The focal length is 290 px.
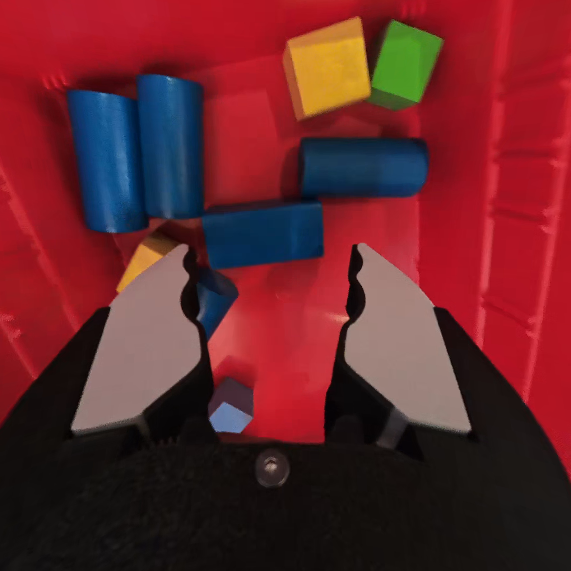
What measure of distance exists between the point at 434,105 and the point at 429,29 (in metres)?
0.032

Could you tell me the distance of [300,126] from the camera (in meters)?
0.152

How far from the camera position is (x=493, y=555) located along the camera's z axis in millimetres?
44

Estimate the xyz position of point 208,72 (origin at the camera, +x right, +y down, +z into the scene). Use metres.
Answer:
(-0.039, -0.107, 0.136)

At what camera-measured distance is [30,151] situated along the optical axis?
0.379 feet

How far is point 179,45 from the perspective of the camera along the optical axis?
0.362 feet

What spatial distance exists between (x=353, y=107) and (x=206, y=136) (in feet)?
0.263

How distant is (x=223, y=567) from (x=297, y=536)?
0.035ft

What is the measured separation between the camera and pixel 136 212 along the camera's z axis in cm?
13.8

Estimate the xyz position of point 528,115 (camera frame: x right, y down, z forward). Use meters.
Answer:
(0.087, -0.062, 0.103)

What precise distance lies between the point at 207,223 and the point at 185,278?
5.0 centimetres

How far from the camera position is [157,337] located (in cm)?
7.8

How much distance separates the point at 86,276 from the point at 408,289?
14.7 centimetres

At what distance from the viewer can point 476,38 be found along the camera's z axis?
11.0 centimetres

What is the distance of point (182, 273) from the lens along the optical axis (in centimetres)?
10.2

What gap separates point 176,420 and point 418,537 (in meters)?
0.051

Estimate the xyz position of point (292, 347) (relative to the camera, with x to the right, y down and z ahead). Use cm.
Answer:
(0.4, 4.4, 21.3)

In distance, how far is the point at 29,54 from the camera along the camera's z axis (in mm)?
95
